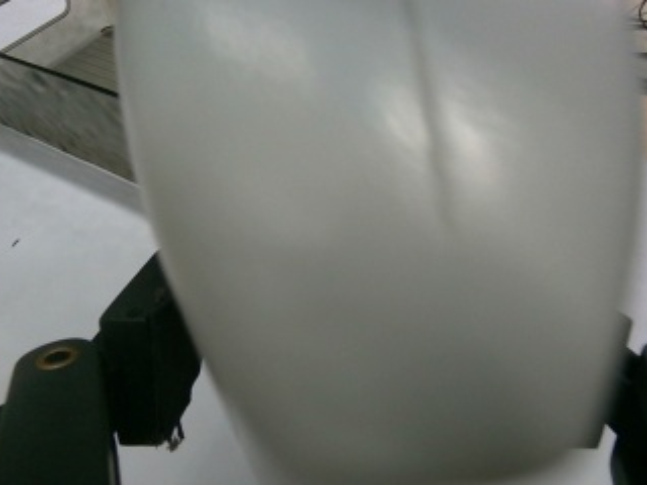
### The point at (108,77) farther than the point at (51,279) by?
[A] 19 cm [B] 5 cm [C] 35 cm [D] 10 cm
[D]

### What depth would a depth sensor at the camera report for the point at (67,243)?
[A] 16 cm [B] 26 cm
[B]

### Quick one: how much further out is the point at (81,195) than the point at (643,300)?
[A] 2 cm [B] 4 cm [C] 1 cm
[B]

